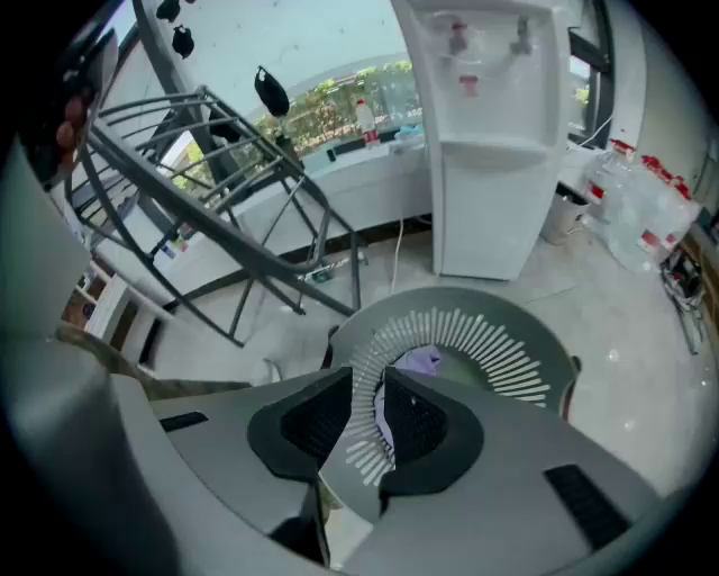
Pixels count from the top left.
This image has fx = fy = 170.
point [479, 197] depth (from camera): 327 mm
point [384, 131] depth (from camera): 641 mm
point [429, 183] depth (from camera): 595 mm
